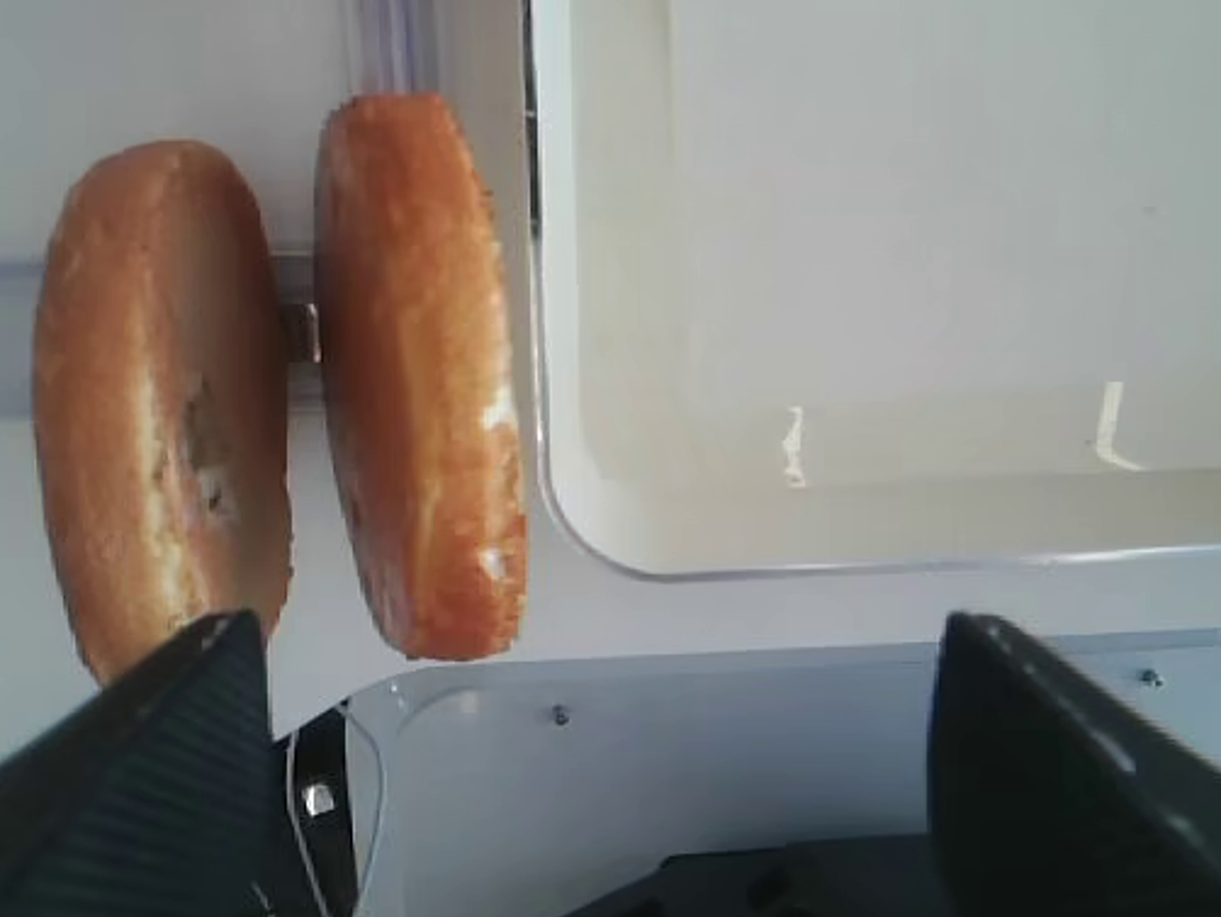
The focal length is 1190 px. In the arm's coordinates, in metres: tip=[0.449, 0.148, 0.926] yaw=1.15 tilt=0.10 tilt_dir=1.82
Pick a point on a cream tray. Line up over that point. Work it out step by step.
Cream tray: at (616, 514)
Going straight down, the gripper lands at: (538, 322)
Error right in the picture: about 0.017 m
Error up in the picture: about -0.046 m
Picture right, in the arm's axes = (cos(yaw), sin(yaw)) = (cos(1.15), sin(1.15)) = (0.408, 0.913)
Picture up, in the arm's axes = (-sin(yaw), cos(yaw)) = (-0.913, 0.408)
Move = error right * picture right + error up * picture up = 0.017 * (0.408, 0.913) + (-0.046) * (-0.913, 0.408) = (0.049, -0.003) m
New position = tip + move = (0.449, 0.148) + (0.049, -0.003) = (0.498, 0.145) m
Length of the move = sqrt(0.049^2 + (-0.003)^2) = 0.049 m
Lined up to begin with (within 0.02 m)? 0.049 >= 0.02, so no
